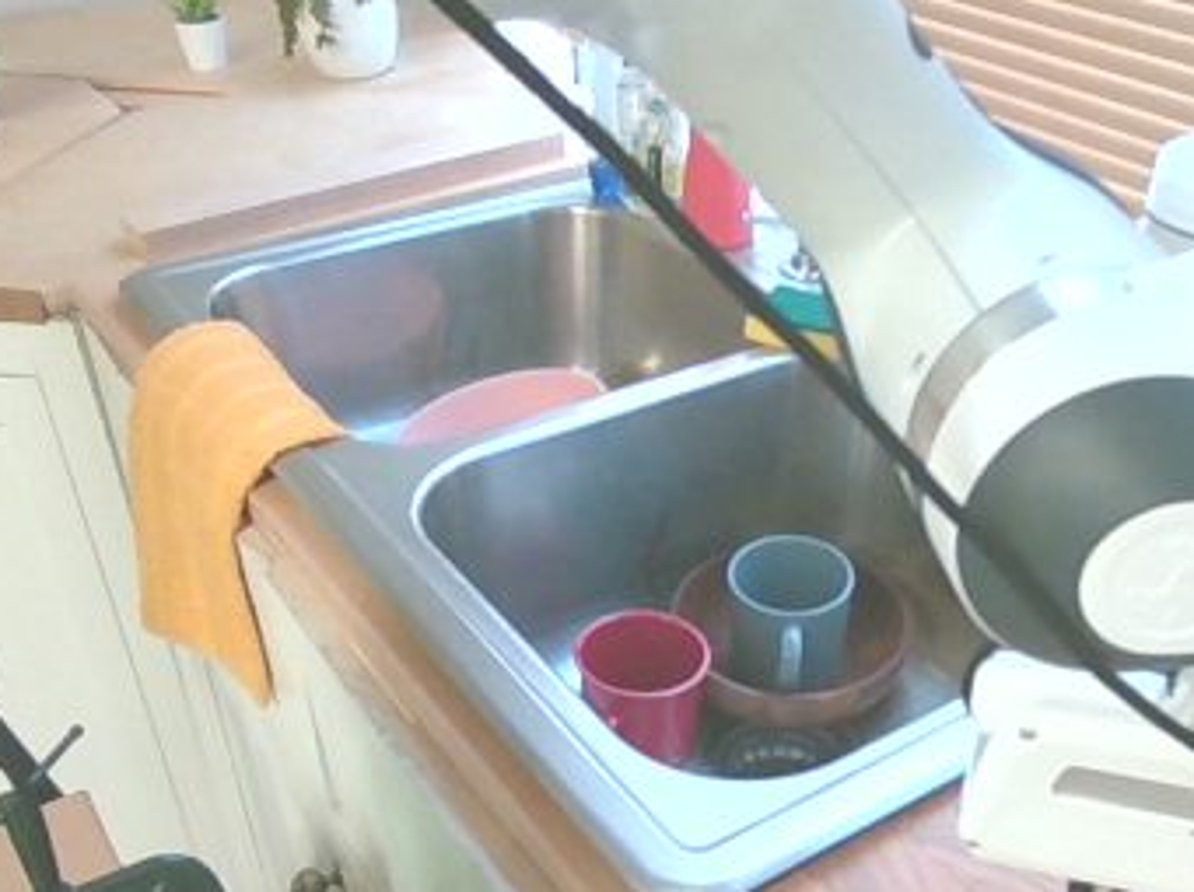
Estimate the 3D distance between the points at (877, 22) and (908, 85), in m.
0.02
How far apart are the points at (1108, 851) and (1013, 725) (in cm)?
6.0
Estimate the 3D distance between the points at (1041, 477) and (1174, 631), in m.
0.05
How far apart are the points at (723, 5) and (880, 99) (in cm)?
5.6
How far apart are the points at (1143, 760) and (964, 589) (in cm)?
13.5
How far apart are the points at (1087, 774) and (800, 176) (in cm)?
21.3
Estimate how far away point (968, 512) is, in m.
0.33
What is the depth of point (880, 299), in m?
0.40
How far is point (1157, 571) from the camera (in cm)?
31.9
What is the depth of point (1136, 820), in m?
0.45
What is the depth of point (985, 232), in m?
0.38
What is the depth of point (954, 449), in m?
0.34
